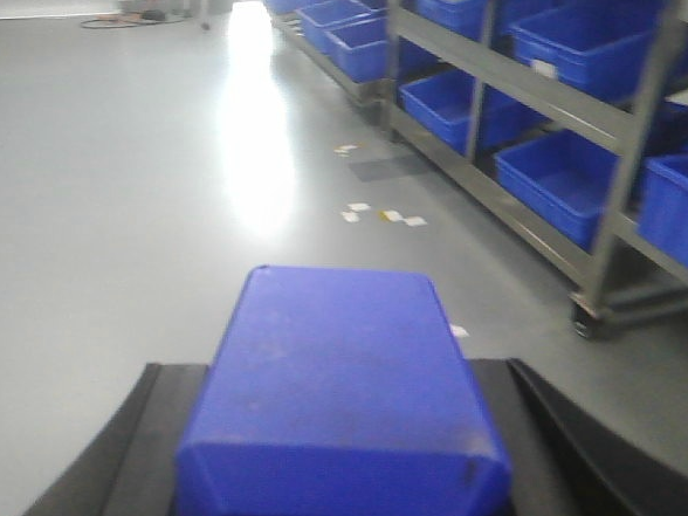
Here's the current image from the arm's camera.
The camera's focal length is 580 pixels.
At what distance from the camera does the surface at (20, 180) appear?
Roughly 2.27 metres.
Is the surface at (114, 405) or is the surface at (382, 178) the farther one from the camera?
The surface at (382, 178) is further.
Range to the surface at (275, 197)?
Depth: 2.19 metres.
